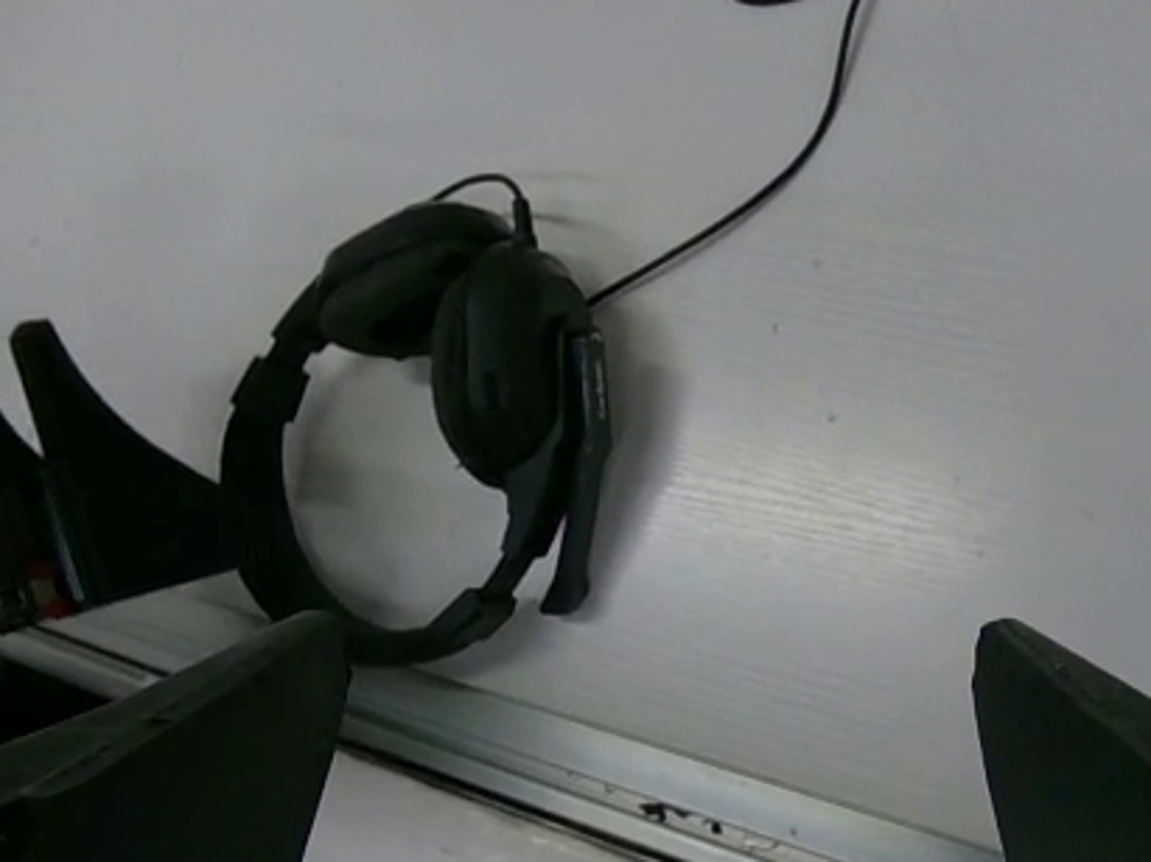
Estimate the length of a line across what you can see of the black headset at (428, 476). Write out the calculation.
True size ~ 16.2 cm
Opposite edges: (347, 245), (484, 636)
Apparent size = sqrt((484 - 347)**2 + (636 - 245)**2) = 414 px
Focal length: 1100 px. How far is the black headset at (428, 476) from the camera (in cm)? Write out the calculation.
Depth = focal length * true size / apparent size = 1100 * 16.2 / 414 = 43.0 cm
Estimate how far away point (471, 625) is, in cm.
42.7
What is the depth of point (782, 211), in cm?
43.8
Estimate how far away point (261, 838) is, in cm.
12.2
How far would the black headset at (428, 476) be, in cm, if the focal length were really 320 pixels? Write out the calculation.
Depth = focal length * true size / apparent size = 320 * 16.2 / 414 = 12.5 cm
